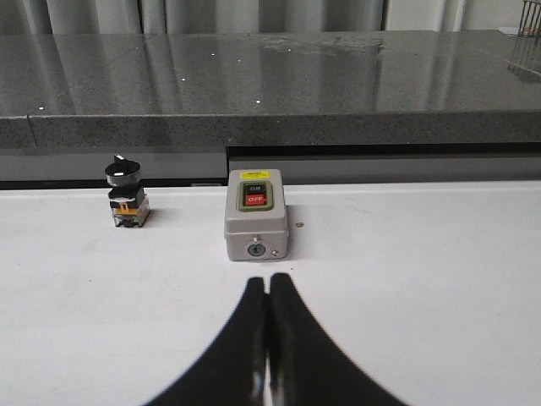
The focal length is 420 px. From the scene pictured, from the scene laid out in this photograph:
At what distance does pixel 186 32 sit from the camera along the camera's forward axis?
3.366ft

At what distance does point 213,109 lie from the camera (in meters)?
0.491

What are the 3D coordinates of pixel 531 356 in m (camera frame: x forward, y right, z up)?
(0.297, 0.187, -0.116)

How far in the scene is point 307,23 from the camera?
3.402ft

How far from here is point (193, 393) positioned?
0.062 metres

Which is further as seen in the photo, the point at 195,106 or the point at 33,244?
the point at 195,106

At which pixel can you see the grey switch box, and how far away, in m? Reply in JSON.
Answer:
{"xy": [257, 215], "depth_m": 0.375}

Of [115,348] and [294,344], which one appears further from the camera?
[115,348]

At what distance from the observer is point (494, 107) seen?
479 mm

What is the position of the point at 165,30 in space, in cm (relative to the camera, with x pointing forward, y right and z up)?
(100.8, -24.6, 39.2)

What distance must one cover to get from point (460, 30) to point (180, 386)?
1.139 meters

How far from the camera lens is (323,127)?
479 millimetres

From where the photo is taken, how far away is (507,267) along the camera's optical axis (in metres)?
0.382

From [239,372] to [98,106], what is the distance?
49.3 centimetres

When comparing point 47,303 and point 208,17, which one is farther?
point 208,17

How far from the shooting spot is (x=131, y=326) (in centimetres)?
32.9

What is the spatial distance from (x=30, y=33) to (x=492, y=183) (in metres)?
1.067

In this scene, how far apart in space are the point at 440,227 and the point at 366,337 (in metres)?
0.181
